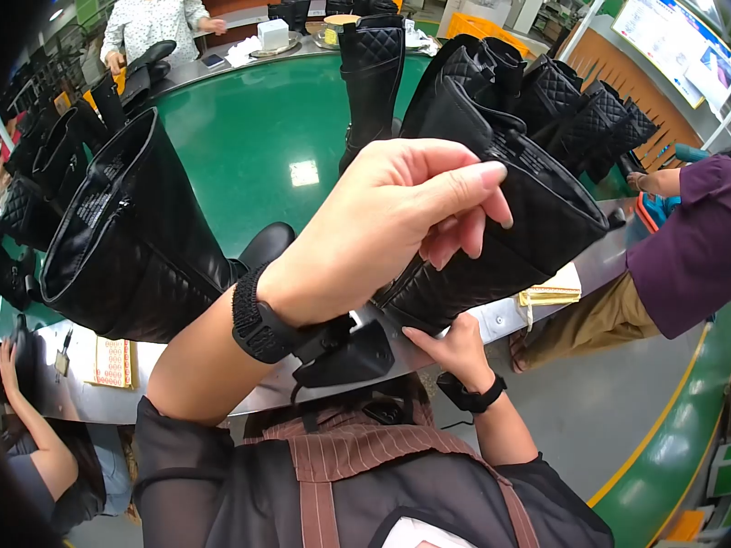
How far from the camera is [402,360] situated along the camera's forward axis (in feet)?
1.458

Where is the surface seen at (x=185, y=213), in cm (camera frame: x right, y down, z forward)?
(-15.8, -5.1, 20.4)

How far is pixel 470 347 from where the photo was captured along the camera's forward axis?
336mm

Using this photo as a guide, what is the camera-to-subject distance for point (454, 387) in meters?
0.366

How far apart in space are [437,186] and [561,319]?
1073 mm

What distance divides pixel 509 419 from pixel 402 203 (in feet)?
1.163

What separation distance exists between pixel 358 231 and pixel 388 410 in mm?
422

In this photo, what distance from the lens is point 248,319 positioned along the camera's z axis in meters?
0.128

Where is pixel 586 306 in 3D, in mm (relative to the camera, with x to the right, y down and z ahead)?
(734, 115, 714)

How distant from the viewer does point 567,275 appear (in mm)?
482

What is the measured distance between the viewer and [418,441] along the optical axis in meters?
0.225

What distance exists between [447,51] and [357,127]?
0.629 ft

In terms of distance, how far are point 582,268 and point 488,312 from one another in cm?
118.9

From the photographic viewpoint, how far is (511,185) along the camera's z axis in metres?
0.140

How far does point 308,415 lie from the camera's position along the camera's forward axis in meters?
0.417

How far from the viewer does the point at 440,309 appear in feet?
1.028

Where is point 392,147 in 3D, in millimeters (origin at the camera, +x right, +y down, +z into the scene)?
(12, -59, 122)

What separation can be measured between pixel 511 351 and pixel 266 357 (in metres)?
1.339
